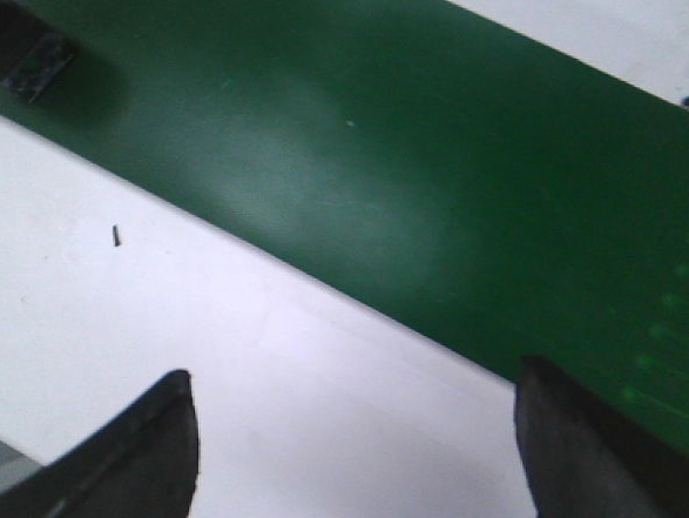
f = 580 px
The straight-line distance between the surface at x=583, y=24 and the surface at x=518, y=54 is 10.6 cm.
The 3D distance between the surface at x=325, y=407 and the surface at x=534, y=196 comes to 16.2 cm.
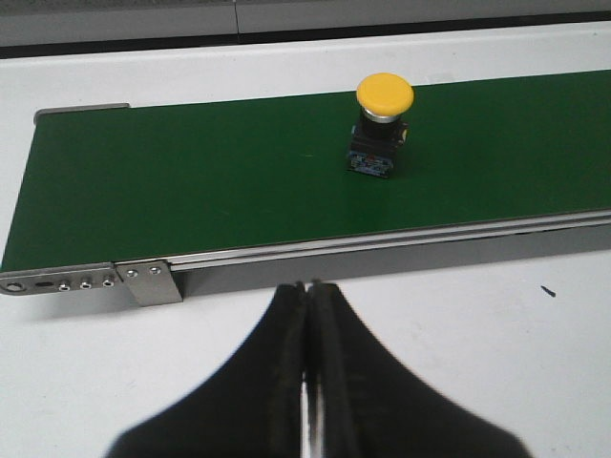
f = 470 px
The straight-line distance between the surface at x=73, y=88 and the surface at x=64, y=114 is 13.8 cm.
The 3D distance between the surface at x=425, y=404 and the surface at x=455, y=125 comes to 36.1 cm.
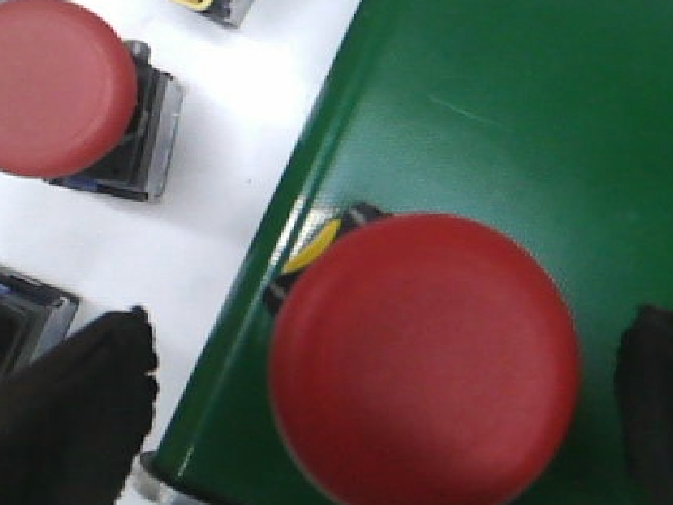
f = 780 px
The straight-line distance between the surface at x=154, y=104 and the surface at x=310, y=270 is 9.6 cm.
The 3D distance between the surface at x=35, y=385 and the surface at x=11, y=115 comes to 9.0 cm.
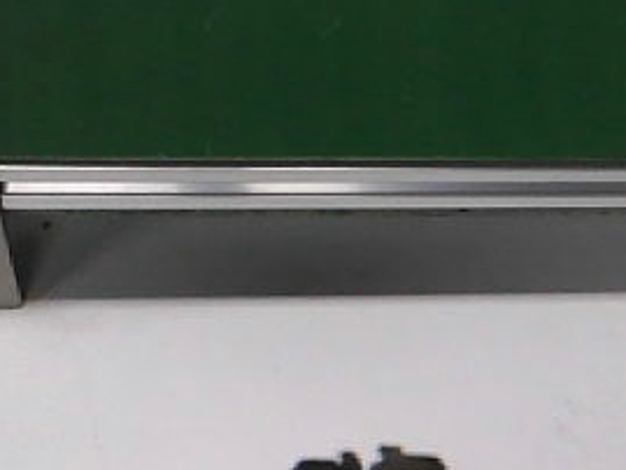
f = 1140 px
The straight-line distance between the surface at x=1, y=271 and the surface at x=515, y=229 is 18.5 cm.
The 3D distance between the surface at x=159, y=57 and the surface at x=36, y=357 comes to 10.6 cm.
